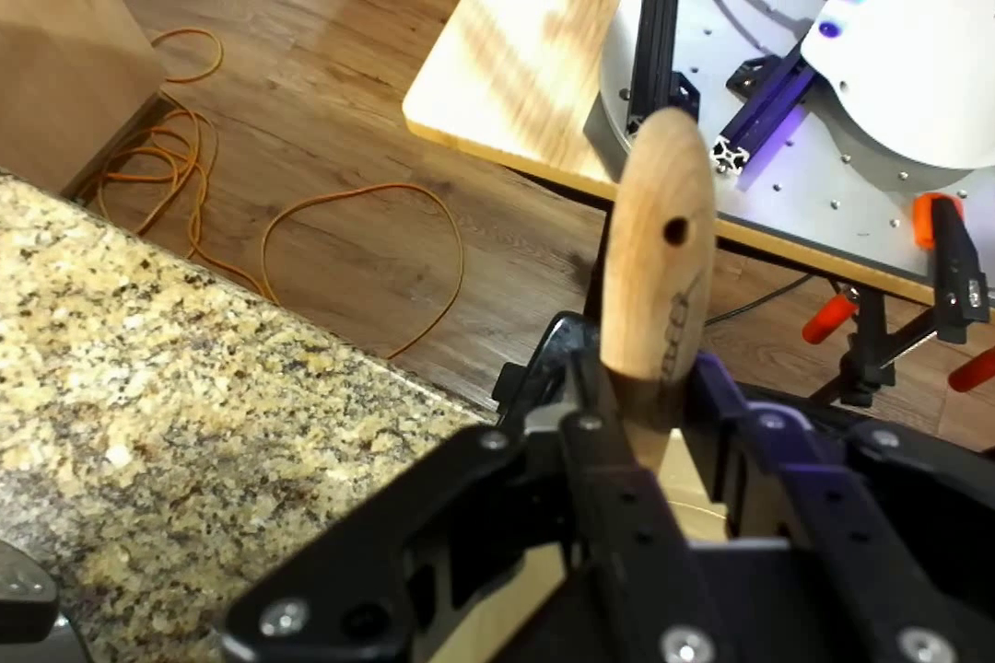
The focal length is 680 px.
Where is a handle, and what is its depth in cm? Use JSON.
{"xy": [657, 273], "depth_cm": 14.2}
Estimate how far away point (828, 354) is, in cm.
139.4
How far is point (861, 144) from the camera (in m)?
0.474
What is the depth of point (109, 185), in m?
1.502
